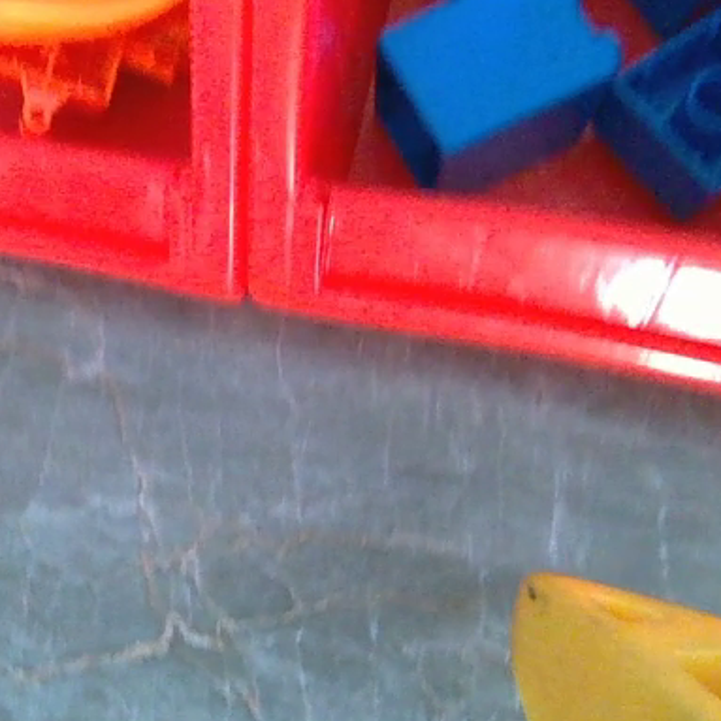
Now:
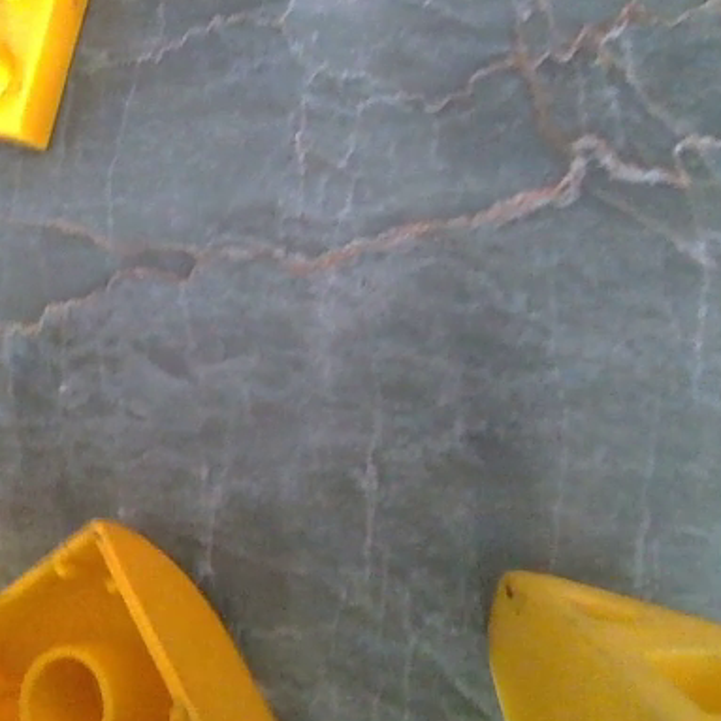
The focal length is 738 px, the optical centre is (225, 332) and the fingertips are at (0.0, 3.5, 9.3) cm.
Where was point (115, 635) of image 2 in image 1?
out of view
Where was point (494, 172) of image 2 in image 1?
[126, 630]
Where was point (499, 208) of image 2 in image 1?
[127, 651]
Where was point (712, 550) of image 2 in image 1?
out of view
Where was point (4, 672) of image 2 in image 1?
out of view
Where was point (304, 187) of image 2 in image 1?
[26, 627]
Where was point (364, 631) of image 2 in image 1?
out of view
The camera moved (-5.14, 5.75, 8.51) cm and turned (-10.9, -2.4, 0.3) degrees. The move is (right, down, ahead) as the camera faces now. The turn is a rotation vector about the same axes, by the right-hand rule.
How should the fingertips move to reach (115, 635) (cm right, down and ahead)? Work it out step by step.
Same point in image 1: out of view, so can't triangulate
Depth ≈ 9.3 cm
Right of the camera = (x − centre x) × depth ÷ focal length = (115 − 225) × 9.3 ÷ 738 = -1.4 cm
Down from the camera = (y − centre y) × depth ÷ focal length = (635 − 332) × 9.3 ÷ 738 = 3.8 cm
Offset = (right, down, depth) − fingertips = (-1.4, 3.8, 9.3) − (0.0, 3.5, 9.3) = (-1.4, 0.3, 0.0) cm
Would closing now pinch that exact spot? yes
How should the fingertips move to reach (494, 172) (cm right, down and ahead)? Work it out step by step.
Same point in image 1: (126, 630)
Lens distortion: small
Corrected for the turn = (126, 630) rotated by (10.9, 2.4, -0.3) degrees = (163, 476)
Parallax in x = 163 − 494 = -331 px
Pixels from centre = 163 − 225 = -62 px
Depth = (focal length × move right − pixels from centre × move ahead) ÷ parallax = (738 × (-5.14) − (-62) × 8.51) ÷ (-331) = (-3793.32 − (-527.62)) ÷ (-331) = -3265.7 ÷ (-331) = 9.9 cm
Right of the camera = (x − centre x) × depth ÷ focal length = (494 − 225) × 9.9 ÷ 738 = 3.6 cm
Down from the camera = (y − centre y) × depth ÷ focal length = (172 − 332) × 9.9 ÷ 738 = -2.1 cm
Offset = (right, down, depth) − fingertips = (3.6, -2.1, 9.9) − (0.0, 3.5, 9.3) = (3.6, -5.6, 0.6) cm
Would closing now pinch that exact spot? no
